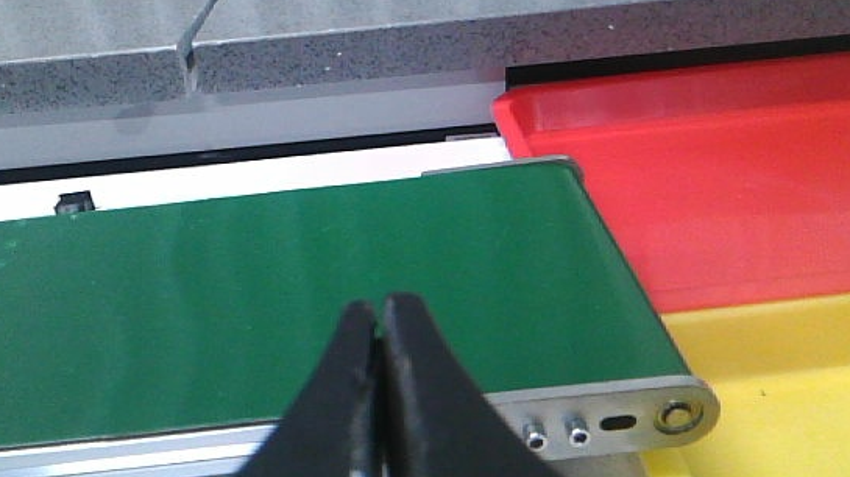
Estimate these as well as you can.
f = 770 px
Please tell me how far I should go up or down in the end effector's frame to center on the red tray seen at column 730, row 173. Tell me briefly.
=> Move the gripper 11.5 cm down.
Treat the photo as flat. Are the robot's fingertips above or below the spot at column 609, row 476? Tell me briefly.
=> In the photo, the robot's fingertips are above the spot at column 609, row 476.
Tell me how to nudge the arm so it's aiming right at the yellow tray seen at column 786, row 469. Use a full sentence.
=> Depth aside, aligning with the yellow tray seen at column 786, row 469 needs a move of 15.2 cm right and 14.7 cm down.
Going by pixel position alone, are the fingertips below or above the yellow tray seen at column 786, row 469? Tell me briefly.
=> In the frame, the fingertips are above the yellow tray seen at column 786, row 469.
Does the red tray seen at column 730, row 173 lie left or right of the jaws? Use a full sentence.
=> Relative to the end effector, the red tray seen at column 730, row 173 falls on the right.
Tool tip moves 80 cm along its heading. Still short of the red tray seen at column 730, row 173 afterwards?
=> No.
